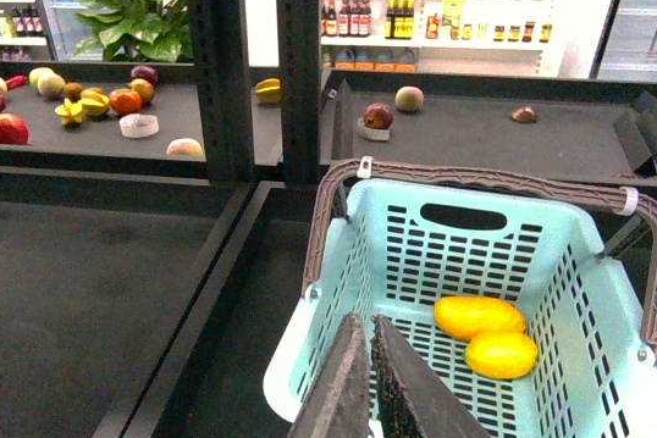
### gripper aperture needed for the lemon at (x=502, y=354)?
0.056 m

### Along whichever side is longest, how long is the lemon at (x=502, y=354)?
0.084 m

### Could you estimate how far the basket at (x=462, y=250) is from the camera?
0.648 m

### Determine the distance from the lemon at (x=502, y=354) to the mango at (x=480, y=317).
0.057 m

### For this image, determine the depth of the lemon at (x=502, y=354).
0.581 m

